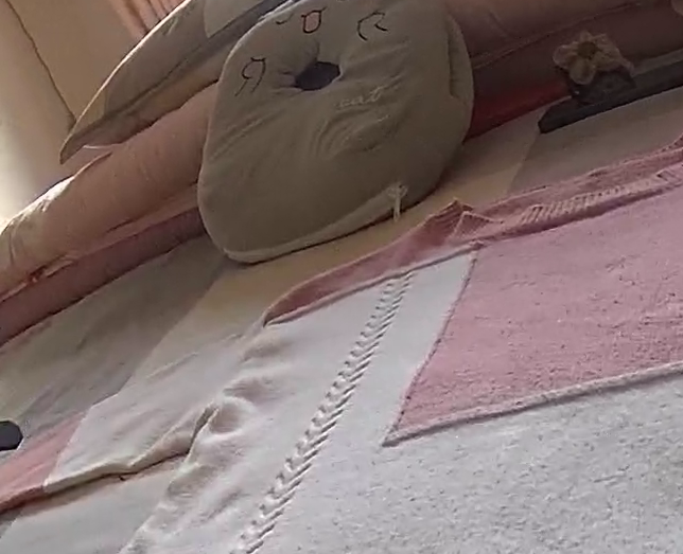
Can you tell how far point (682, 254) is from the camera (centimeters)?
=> 35.9 cm.
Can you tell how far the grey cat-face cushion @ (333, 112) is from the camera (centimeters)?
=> 77.3 cm.
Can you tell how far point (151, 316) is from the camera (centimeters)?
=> 86.3 cm.
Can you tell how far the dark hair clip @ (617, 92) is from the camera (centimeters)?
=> 69.6 cm.
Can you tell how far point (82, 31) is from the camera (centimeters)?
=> 284.3 cm.
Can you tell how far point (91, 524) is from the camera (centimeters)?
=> 46.0 cm.
